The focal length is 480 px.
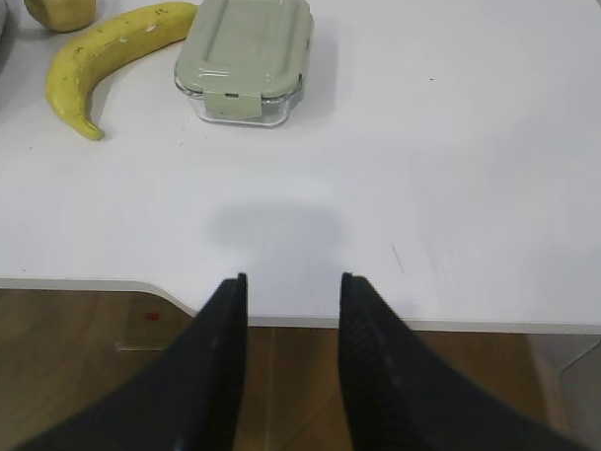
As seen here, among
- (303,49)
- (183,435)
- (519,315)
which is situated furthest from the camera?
(303,49)

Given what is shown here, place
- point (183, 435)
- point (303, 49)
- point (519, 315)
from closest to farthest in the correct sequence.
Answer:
point (183, 435) < point (519, 315) < point (303, 49)

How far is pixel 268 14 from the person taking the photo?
16.72 inches

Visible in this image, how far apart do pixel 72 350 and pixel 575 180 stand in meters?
1.18

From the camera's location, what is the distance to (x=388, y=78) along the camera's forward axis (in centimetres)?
47.1

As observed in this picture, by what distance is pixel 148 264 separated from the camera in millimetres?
349

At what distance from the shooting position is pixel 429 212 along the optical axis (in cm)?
38.1

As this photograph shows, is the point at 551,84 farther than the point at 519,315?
Yes

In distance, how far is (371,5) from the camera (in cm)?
54.2

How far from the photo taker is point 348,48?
0.50 meters

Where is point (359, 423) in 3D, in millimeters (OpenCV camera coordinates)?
(12, 39, 98)

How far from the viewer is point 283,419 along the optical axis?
1.15 meters

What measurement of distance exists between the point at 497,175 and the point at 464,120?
6.5cm

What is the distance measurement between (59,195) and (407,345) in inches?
14.27

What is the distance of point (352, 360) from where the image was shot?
4.02 inches

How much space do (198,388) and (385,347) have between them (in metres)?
0.03

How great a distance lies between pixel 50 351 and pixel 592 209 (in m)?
1.22

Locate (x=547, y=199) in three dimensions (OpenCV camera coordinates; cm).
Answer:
(19.6, -2.1, 39.0)

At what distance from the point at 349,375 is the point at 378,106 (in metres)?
0.38

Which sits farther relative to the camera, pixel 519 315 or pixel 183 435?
pixel 519 315

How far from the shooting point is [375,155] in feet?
1.35

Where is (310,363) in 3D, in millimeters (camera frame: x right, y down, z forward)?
(25, 346, 1230)
